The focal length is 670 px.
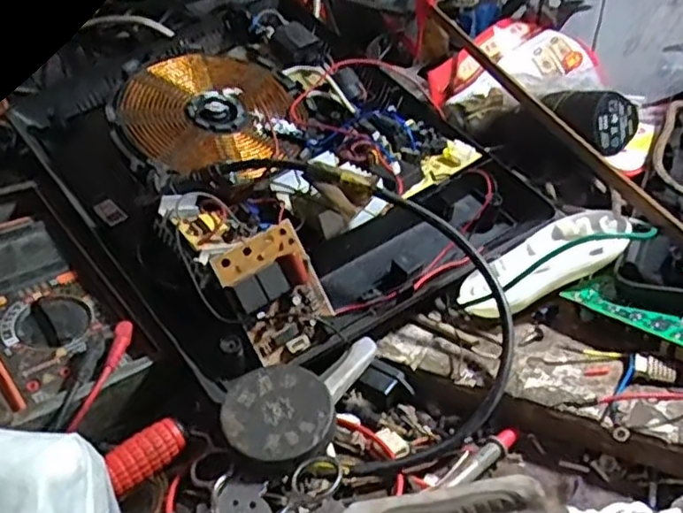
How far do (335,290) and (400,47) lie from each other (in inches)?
19.93

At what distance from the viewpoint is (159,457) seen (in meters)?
0.36

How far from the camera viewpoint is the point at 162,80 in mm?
542

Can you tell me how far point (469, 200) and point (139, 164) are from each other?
0.833ft

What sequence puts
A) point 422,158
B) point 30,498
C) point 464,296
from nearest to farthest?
1. point 30,498
2. point 464,296
3. point 422,158

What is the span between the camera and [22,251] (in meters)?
0.47

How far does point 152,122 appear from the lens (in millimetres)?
516

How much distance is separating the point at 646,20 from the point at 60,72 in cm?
76.8

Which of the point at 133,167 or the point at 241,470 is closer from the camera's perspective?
the point at 241,470

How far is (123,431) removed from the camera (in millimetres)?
424

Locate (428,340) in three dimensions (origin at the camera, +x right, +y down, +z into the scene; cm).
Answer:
(5.7, 5.5, 43.7)

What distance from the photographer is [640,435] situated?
34.1 centimetres

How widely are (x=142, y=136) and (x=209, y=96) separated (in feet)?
0.23

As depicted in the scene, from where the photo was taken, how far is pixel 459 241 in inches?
16.35

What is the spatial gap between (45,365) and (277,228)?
0.530 ft

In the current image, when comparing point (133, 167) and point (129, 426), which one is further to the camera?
point (133, 167)

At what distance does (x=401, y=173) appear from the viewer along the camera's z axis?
474 millimetres

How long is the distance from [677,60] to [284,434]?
0.62m

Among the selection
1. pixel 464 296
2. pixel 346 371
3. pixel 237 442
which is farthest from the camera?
pixel 464 296

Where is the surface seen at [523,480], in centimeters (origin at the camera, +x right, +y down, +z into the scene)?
(8.4, 10.4, 31.1)

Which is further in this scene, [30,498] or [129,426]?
[129,426]

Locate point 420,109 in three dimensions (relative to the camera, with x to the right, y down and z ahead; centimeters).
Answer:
(6.8, -12.7, 58.2)

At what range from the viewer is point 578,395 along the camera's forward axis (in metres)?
0.37
